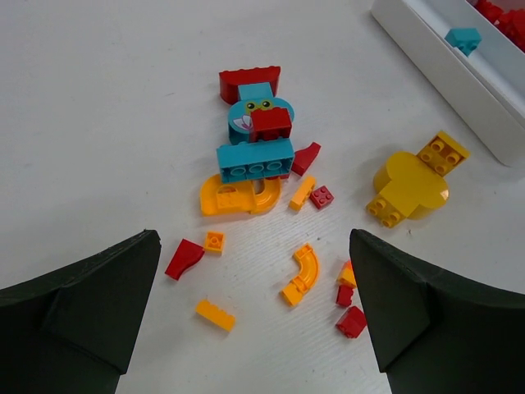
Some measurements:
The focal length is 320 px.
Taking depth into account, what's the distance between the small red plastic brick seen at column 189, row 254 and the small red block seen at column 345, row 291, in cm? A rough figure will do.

around 13 centimeters

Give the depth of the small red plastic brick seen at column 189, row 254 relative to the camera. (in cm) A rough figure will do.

around 26 centimeters

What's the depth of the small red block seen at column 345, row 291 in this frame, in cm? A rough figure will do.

around 27 centimeters

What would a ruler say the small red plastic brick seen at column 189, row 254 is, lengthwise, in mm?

around 32 millimeters

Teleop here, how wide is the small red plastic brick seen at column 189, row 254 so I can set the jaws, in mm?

around 17 millimeters

